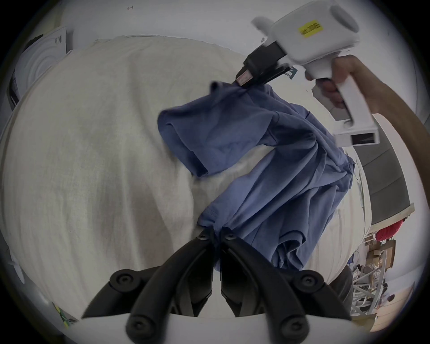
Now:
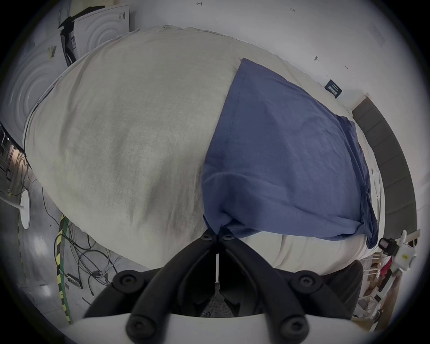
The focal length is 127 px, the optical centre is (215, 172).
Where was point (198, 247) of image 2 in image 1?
on the gripper
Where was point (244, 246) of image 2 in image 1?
on the gripper
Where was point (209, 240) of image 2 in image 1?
on the gripper
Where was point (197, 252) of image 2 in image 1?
on the gripper
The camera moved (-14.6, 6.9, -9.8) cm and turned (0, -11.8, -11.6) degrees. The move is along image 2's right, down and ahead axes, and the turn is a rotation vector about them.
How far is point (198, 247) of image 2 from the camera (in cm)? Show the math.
Match in image 1: it moves with the camera, so can't triangulate
Estimated depth ≈ 7.6 cm
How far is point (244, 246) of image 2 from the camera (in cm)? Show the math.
Match in image 1: it moves with the camera, so can't triangulate
Estimated depth ≈ 7.6 cm
